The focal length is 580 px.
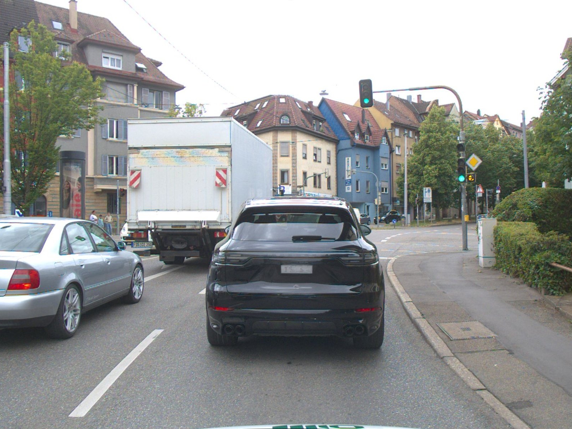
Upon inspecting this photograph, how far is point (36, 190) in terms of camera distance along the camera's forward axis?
3003 centimetres

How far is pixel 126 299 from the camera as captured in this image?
30.4 ft

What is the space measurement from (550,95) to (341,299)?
528 inches

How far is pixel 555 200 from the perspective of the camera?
16.0 metres

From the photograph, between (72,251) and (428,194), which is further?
(428,194)

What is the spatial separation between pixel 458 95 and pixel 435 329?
14.5 metres

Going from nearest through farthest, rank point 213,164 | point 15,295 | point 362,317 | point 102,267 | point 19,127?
point 362,317 → point 15,295 → point 102,267 → point 213,164 → point 19,127

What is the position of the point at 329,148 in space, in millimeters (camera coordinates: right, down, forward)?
(5753, -8460, 77238)

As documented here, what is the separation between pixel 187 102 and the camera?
5358cm

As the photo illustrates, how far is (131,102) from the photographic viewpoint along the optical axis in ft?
180

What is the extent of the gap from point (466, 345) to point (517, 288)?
3.79m

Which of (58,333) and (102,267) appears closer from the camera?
(58,333)

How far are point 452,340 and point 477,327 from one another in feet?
2.13

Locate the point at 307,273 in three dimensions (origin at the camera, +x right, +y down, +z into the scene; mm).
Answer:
(216, 557, 5730)

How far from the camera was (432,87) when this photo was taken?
68.3 ft

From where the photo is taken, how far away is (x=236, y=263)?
5.96 meters

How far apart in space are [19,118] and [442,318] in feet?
91.0

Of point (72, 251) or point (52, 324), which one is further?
point (72, 251)

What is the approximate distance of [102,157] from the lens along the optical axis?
52618 millimetres

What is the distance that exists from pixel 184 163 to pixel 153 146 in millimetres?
854

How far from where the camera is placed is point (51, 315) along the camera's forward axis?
635 centimetres

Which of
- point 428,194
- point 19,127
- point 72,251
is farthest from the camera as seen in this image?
point 428,194

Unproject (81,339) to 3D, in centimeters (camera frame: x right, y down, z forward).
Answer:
(-243, 141, 689)
